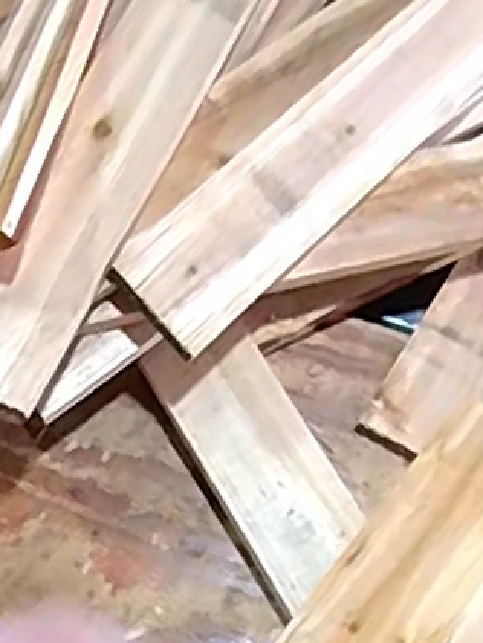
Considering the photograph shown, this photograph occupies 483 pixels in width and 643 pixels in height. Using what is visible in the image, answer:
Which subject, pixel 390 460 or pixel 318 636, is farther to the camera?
pixel 390 460

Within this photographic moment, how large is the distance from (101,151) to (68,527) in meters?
0.26

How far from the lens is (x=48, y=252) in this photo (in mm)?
589

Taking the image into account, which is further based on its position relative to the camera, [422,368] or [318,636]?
[422,368]

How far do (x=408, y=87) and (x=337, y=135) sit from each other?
6.7cm

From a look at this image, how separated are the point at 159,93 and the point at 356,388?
250mm

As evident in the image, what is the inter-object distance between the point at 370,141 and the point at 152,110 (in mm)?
151

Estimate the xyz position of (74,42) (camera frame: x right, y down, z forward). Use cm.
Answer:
(-11.1, -18.3, 63.2)

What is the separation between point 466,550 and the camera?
0.54 m

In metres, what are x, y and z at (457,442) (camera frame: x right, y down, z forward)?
(0.137, 0.078, 0.594)

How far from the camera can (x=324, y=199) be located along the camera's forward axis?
2.109ft

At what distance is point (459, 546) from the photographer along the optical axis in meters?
0.54

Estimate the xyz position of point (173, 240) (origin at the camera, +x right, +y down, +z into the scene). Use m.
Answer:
(-0.044, -0.051, 0.605)

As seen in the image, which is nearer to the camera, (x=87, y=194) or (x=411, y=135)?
(x=87, y=194)

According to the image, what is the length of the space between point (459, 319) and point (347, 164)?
0.466 ft

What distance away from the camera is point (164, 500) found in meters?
0.64

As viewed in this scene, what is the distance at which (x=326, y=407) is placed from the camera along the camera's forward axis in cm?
67.8

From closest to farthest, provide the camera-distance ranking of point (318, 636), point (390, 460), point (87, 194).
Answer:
1. point (318, 636)
2. point (87, 194)
3. point (390, 460)

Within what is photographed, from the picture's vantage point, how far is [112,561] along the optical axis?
61.7cm

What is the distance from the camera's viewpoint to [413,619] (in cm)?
50.7

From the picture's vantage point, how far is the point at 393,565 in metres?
0.54

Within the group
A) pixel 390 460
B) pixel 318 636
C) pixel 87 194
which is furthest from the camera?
pixel 390 460

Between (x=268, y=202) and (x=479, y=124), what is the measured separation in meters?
0.20
